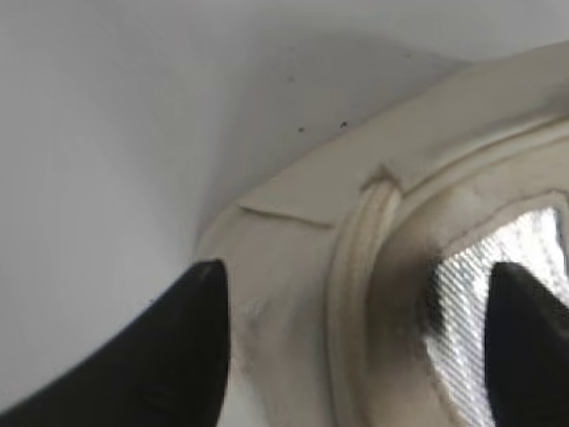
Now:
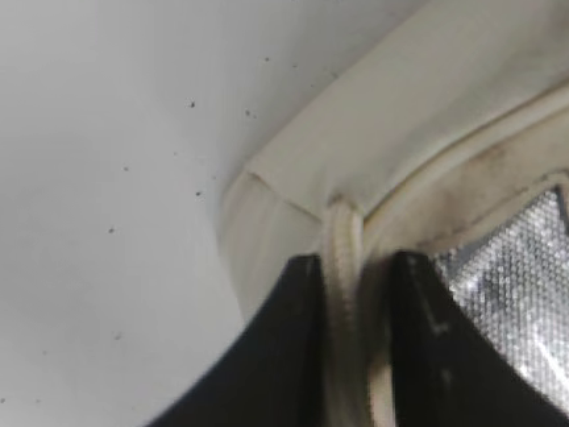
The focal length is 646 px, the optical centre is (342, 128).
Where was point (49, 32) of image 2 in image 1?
[77, 188]
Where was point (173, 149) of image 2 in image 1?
hidden
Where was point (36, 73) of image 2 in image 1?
[65, 227]
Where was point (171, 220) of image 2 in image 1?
hidden
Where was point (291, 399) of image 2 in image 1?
on the gripper
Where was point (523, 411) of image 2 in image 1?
on the gripper
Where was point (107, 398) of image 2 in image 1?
out of view
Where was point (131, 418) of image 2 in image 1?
out of view
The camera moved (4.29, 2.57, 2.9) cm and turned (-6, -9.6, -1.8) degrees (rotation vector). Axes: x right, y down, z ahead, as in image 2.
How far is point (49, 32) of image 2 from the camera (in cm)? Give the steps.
Same point in image 1: (77, 188)
Lens distortion: small
Without the rotation = (77, 188) rotated by (6, 9.6, 1.8) degrees = (197, 112)
Parallax in x = 197 - 49 = 148 px
Pixels from centre = 197 - 342 = -145 px
Depth = (focal length * move right - pixels from centre * move ahead) / parallax = (646 * 4.29 - (-145) * 2.9) / 148 = (2771.34 - (-420.5)) / 148 = 3191.84 / 148 = 21.6 cm
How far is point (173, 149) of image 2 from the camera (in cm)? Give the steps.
Same point in image 1: hidden, so can't triangulate
Depth by eye ~ 22.6 cm
